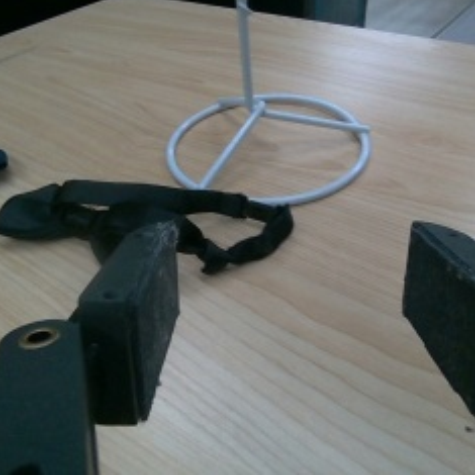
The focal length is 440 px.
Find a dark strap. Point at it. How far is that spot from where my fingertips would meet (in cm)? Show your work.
Where the fingertips would meet: at (292, 257), depth ≈ 11.2 cm
Dark strap: at (87, 209), depth ≈ 23.5 cm
Forward = object depth − fingertip depth = 23.5 − 11.2 = 12.3 cm
Right of the fingertips ≈ -10.0 cm
Down from the fingertips ≈ -1.9 cm
Total distance = √(forward² + right² + down²) = √(12.3² + (-10.0)² + (-1.9)²) = 16.0 cm
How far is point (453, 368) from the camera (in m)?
0.082
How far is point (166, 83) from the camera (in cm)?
38.8
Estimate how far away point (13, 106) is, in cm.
37.5
